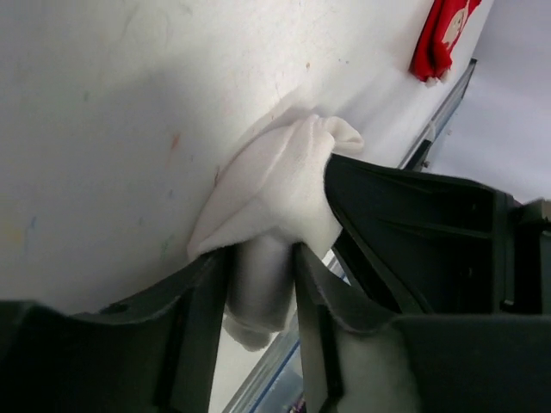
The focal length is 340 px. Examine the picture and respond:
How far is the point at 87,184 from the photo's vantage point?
0.084 metres

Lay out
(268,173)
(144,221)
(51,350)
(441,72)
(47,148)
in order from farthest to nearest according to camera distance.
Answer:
1. (441,72)
2. (268,173)
3. (144,221)
4. (47,148)
5. (51,350)

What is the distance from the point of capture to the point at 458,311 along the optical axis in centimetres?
13.6

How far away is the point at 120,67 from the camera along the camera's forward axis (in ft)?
0.255

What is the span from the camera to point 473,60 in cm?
53.7

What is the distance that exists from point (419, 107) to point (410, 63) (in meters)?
0.109

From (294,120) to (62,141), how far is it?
10.2 cm

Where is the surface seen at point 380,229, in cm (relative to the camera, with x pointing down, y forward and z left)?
(0.9, 14.2, -4.5)

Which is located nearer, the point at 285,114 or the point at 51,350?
the point at 51,350

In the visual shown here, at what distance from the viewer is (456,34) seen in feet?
0.918

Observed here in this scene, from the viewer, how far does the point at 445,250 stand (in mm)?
144

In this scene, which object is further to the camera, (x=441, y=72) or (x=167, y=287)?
(x=441, y=72)

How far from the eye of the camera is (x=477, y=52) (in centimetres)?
52.9

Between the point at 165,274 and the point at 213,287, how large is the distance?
24mm

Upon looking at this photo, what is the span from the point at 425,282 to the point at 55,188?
0.133m

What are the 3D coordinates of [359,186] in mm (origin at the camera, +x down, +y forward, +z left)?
(-10, 148, -37)

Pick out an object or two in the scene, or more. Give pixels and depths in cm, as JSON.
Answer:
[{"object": "rolled white sock", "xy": [275, 176], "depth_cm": 13.2}]

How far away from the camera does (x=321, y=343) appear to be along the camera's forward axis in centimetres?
6.7
